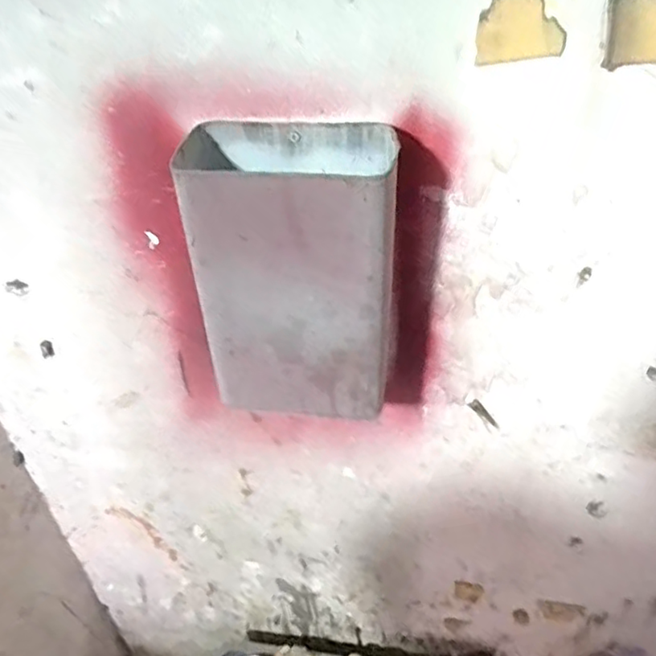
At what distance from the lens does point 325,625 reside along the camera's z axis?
3.657 feet

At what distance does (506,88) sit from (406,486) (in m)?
0.519

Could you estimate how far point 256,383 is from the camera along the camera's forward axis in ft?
1.986

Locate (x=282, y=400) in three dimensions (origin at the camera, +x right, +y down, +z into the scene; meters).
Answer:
(-0.045, 0.072, 0.619)

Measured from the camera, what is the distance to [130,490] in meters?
0.953

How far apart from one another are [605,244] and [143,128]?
0.445 m

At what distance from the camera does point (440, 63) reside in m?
0.511

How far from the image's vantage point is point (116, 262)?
0.684 meters

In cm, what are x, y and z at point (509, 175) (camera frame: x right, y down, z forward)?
(16.1, -13.5, 55.8)

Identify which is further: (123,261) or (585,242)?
(123,261)

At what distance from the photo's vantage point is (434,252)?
0.618 meters

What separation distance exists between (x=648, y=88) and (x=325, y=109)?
261 mm

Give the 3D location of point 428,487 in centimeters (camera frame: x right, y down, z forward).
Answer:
(13.3, 21.0, 82.7)

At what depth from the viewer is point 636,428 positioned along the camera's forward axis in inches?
27.99

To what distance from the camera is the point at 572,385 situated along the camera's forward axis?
68.7 centimetres

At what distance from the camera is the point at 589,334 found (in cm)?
64.1

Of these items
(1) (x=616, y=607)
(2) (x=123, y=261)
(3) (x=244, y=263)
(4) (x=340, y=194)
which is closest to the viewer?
(4) (x=340, y=194)

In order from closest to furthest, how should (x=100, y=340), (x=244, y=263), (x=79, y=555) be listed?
1. (x=244, y=263)
2. (x=100, y=340)
3. (x=79, y=555)

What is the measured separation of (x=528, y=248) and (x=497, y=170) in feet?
0.286

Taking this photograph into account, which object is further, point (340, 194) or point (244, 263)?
point (244, 263)

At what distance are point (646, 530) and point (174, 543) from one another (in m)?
0.709

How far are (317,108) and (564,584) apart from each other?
0.763 meters

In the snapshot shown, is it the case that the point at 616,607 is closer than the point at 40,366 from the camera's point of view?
No
